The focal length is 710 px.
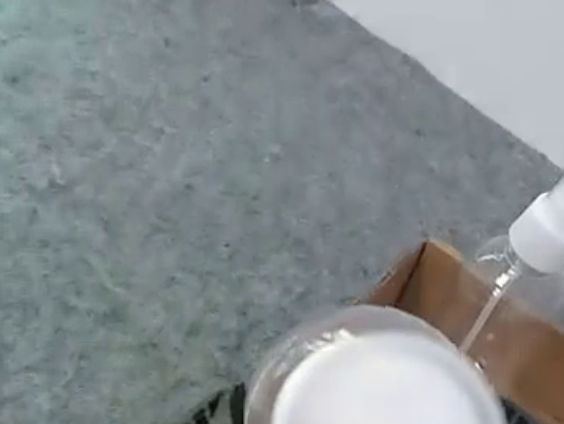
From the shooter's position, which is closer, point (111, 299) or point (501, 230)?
point (111, 299)

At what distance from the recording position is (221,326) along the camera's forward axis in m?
0.331

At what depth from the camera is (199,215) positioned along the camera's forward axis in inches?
14.75

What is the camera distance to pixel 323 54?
485 mm

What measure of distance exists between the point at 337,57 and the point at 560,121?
15.3 cm

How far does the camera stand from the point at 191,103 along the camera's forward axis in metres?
0.433

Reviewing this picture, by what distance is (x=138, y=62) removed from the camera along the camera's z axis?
1.478 ft

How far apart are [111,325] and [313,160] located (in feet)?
0.501

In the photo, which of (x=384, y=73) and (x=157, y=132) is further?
(x=384, y=73)

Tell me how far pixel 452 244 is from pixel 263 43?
191 mm

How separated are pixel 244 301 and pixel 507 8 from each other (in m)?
0.241

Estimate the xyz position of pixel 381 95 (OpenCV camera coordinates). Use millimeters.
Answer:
(65, -76, 466)

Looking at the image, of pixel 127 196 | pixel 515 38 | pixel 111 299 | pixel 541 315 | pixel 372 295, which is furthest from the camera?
pixel 515 38

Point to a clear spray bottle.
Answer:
[550, 233]

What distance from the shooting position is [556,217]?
0.221 m

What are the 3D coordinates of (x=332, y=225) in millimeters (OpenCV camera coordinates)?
(27, 7, 383)

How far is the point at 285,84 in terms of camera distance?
458 mm

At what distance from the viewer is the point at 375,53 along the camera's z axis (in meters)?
0.496
